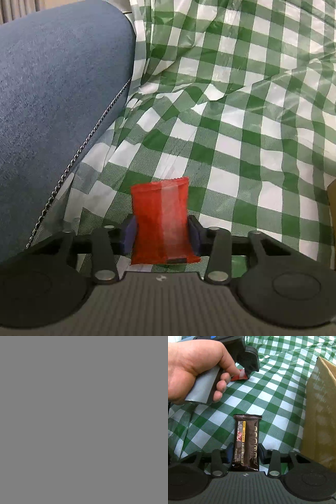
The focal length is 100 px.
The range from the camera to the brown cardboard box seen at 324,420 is 11.6 cm.
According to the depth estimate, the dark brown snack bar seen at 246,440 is 13.9 cm from the camera.
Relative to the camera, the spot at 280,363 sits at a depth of 36.2 cm.
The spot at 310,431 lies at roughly 15.8 cm from the camera.
